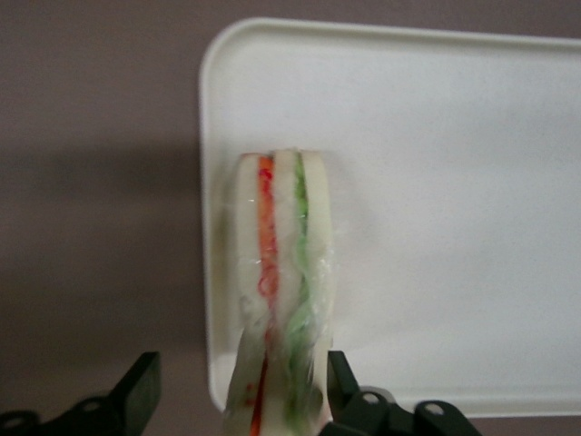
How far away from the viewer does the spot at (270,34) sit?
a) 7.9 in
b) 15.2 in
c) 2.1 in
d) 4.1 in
a) 7.9 in
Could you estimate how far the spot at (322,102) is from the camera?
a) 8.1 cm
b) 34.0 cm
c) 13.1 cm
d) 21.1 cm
d) 21.1 cm
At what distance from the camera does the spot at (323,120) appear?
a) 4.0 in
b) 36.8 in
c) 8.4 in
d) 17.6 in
c) 8.4 in
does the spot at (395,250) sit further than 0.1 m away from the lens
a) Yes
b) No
a) Yes
